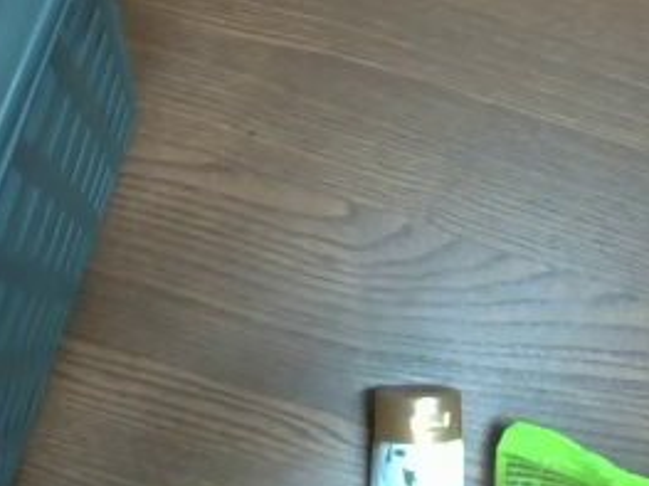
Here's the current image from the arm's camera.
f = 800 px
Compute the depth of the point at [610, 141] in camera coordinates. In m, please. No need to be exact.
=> 0.50 meters
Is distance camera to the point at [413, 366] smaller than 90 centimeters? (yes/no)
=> yes
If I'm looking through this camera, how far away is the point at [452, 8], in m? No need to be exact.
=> 0.51 meters
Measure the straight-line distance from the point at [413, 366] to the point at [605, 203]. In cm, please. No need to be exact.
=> 16 centimeters
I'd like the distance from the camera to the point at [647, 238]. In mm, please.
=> 489 millimeters
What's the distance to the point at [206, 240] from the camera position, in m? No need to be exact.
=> 0.47 meters
